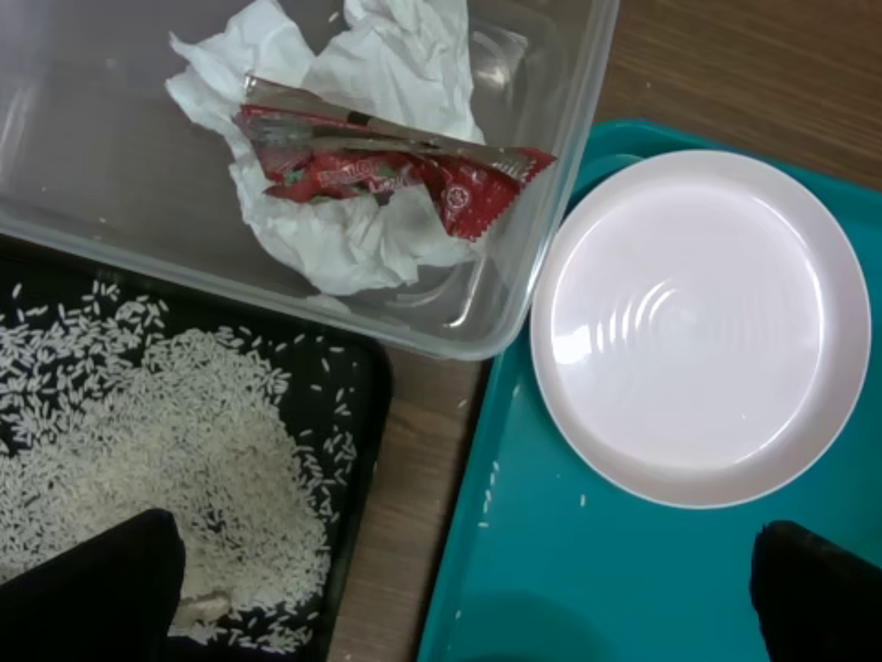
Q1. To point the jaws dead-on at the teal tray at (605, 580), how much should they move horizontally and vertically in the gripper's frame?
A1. Right: 7 cm, then down: 19 cm

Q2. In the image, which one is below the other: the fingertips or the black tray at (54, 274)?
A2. The fingertips

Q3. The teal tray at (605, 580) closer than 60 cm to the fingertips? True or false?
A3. True

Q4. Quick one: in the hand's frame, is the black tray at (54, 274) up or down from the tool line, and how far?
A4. Down: 3 cm

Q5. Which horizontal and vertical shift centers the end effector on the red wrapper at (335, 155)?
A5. Left: 6 cm, then up: 3 cm

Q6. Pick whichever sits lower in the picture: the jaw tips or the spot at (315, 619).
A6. The spot at (315, 619)

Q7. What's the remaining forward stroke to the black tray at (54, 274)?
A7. Around 21 cm

